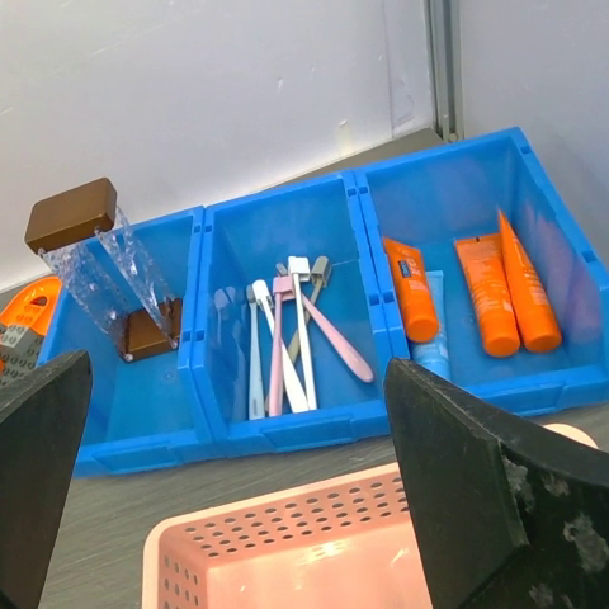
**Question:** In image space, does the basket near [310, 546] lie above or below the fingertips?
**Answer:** In the picture, the basket near [310, 546] is below the fingertips.

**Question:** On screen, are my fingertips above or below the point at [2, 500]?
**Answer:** In the photo, the fingertips are above the point at [2, 500].

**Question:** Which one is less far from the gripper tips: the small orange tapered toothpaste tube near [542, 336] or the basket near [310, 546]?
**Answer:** It's the basket that's closer.

